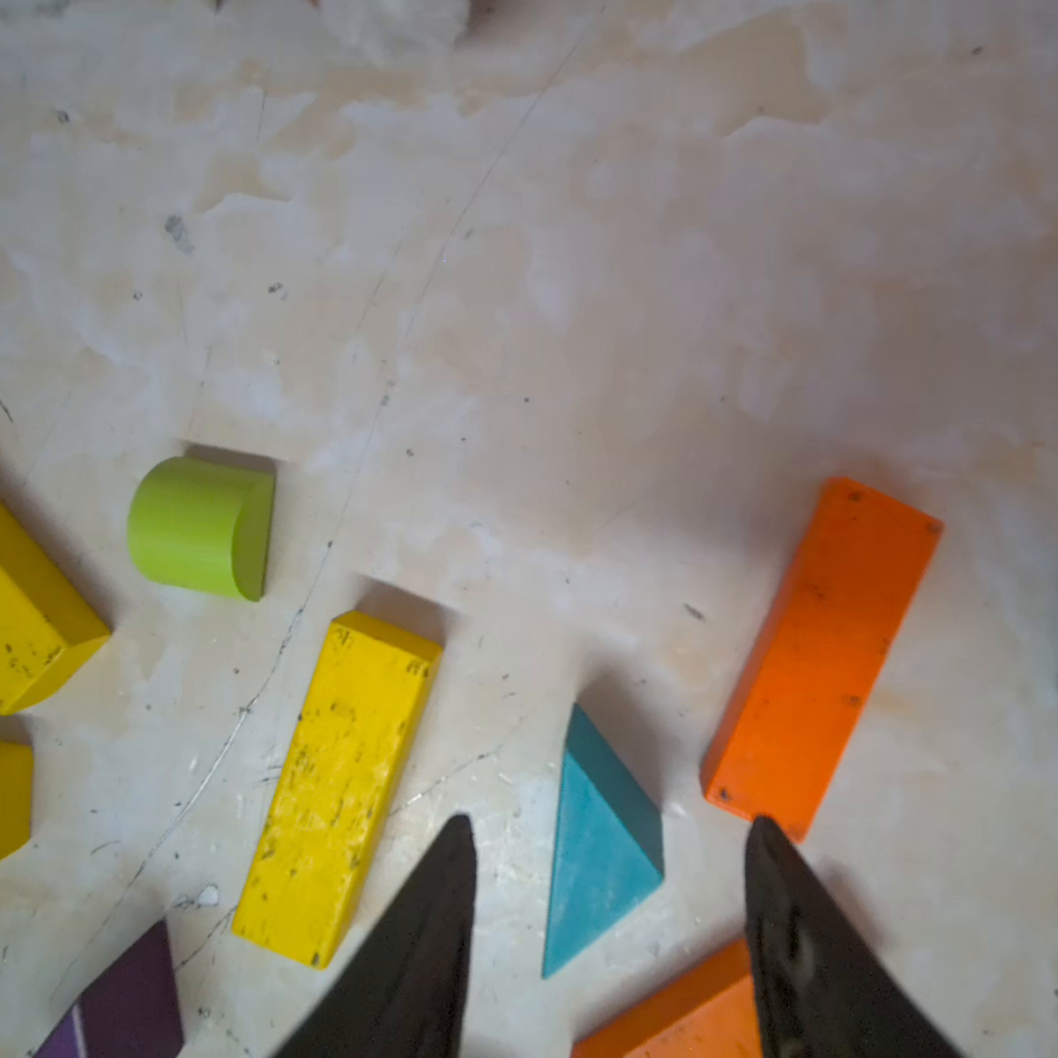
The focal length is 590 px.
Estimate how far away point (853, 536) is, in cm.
16.0
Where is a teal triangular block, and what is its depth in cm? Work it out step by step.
Pixel: (608, 839)
Opposite edges: (555, 841), (662, 852)
Span in the image = √((662 - 555)² + (852 - 841)²) = 108 px
Real span ≈ 3.0 cm
Distance from the camera = focal length × real span / span in the image = 590 × 3.0 / 108 = 16.4 cm
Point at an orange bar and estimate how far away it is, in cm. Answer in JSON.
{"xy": [696, 1019], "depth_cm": 16.6}
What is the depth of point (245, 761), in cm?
18.0
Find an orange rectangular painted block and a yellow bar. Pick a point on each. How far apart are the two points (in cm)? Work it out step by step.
Orange rectangular painted block: at (861, 560), depth ≈ 16.0 cm
Yellow bar: at (374, 677), depth ≈ 16.4 cm
Gap in the image plane ≈ 13.7 cm
Depth gap = 16.4 - 16.0 = 0.4 cm
Distance = √(gap in the image plane² + depth gap²) = √(13.7² + 0.4²) = 13.7 cm
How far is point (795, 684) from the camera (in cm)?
16.2
